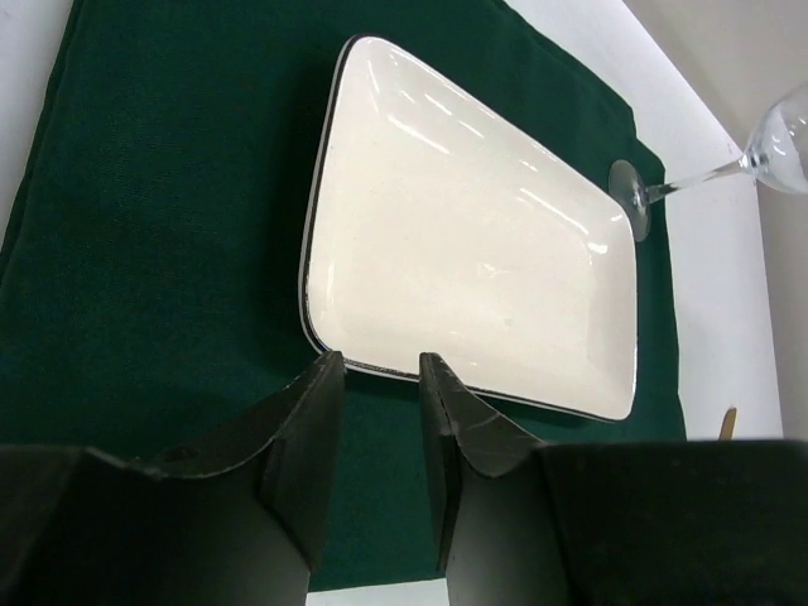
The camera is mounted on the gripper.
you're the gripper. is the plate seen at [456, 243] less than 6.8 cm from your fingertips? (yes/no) no
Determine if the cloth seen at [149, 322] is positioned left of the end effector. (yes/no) yes
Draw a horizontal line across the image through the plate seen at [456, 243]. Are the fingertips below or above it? below
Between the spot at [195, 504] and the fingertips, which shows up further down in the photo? the spot at [195, 504]
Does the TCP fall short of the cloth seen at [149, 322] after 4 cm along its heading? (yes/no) no
